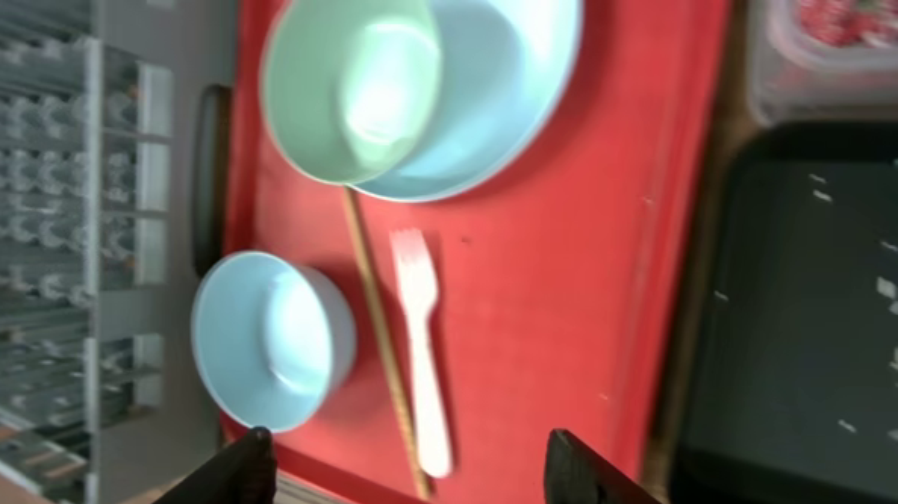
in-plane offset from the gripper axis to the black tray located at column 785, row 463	18.1 cm right; 11.0 cm down
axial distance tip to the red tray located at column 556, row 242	18.5 cm
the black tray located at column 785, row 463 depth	23.4 cm
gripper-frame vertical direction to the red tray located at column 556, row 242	down
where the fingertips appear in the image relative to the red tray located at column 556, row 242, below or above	below
